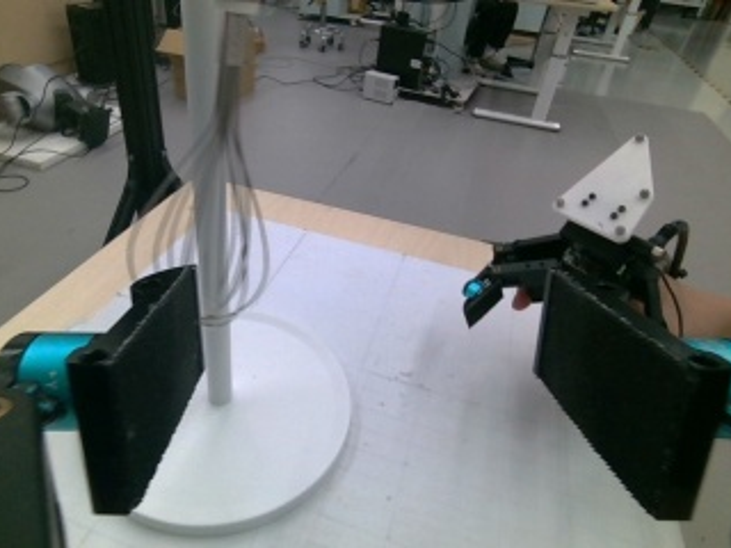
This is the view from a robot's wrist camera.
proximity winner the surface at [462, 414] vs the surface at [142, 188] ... The surface at [462, 414]
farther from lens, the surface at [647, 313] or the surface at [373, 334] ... The surface at [373, 334]
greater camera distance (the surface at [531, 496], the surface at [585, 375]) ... The surface at [531, 496]
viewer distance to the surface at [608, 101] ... 367 centimetres
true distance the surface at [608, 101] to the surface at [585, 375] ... 414 centimetres
